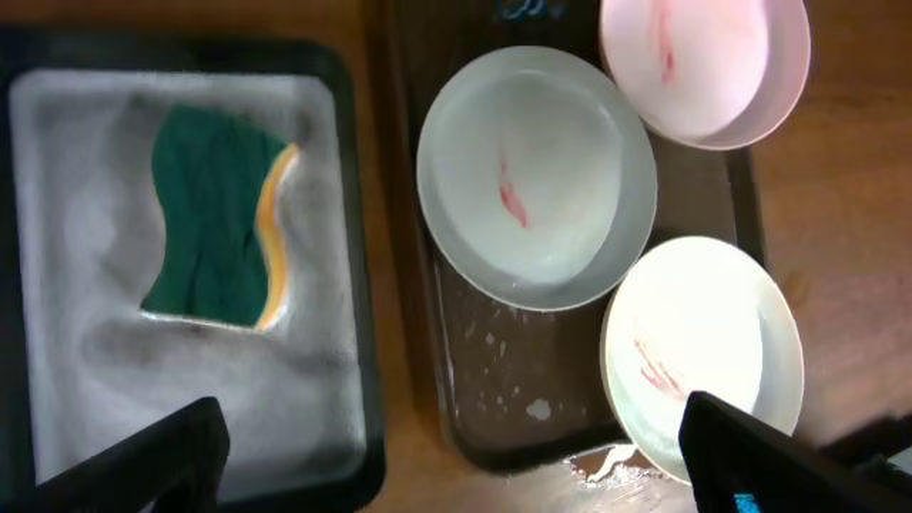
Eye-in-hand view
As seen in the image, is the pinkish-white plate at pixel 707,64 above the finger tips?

Yes.

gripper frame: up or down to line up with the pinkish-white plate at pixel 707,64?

Up.

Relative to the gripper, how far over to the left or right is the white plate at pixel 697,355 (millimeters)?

Right 195 mm.

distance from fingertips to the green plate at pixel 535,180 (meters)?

About 0.27 m.

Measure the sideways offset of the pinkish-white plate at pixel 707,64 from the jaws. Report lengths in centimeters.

Right 22 cm.

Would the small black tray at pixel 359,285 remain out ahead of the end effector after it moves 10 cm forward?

Yes.

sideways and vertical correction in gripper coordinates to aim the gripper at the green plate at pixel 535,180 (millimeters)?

Right 57 mm and down 27 mm.

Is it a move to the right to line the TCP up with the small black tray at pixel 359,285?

No.

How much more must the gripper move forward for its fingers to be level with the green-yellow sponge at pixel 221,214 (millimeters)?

About 169 mm.

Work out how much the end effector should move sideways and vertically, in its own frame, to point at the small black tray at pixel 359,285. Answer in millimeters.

Left 63 mm and down 76 mm.

